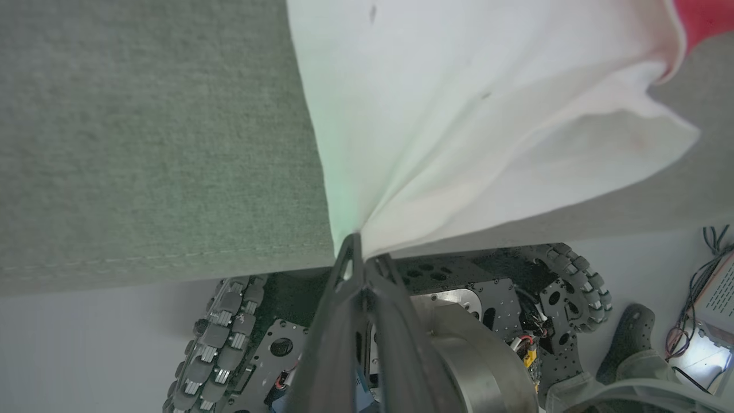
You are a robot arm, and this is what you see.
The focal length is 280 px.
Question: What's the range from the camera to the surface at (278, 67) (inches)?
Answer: around 3.4 inches

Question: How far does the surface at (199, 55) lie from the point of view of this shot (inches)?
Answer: around 3.2 inches

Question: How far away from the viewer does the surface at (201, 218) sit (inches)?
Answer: around 4.0 inches

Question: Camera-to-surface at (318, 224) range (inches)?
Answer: around 4.5 inches

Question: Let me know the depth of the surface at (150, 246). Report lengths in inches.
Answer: around 3.9 inches

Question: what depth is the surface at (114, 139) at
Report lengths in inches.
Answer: around 3.3 inches

